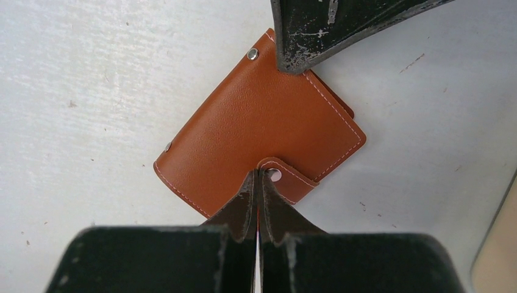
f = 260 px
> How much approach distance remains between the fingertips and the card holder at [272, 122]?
2.1 cm
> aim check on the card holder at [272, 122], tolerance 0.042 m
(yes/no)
yes
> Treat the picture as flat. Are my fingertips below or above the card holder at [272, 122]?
below
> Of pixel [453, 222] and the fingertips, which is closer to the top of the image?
the fingertips
